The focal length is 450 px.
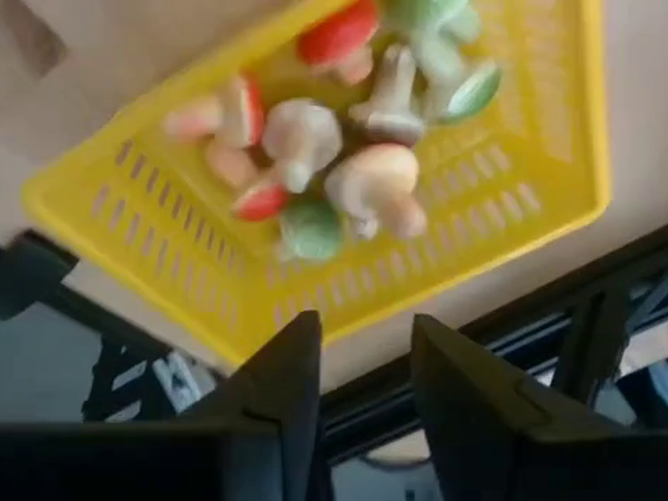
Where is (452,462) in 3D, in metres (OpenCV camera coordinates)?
(0.021, 0.038, 0.080)

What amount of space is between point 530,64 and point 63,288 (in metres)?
0.22

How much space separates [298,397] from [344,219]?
0.14 metres

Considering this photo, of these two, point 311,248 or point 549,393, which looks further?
point 311,248

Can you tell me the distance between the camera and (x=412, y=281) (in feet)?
0.59

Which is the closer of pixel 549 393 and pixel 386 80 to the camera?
pixel 549 393

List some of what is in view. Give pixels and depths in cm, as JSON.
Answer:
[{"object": "yellow basket", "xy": [131, 209], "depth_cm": 15.0}]

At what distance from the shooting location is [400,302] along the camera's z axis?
0.18 m

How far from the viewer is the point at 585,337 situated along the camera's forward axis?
9.77 inches

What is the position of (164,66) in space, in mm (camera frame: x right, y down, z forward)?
(-59, -64, 156)

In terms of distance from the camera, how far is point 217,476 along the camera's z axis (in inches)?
1.40

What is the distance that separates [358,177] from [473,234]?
5.2 cm

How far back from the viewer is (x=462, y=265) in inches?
6.88

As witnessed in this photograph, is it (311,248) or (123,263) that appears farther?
(311,248)

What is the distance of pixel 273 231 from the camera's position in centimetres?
20.8

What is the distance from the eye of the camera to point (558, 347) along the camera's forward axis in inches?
11.10

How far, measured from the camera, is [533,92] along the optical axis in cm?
15.1
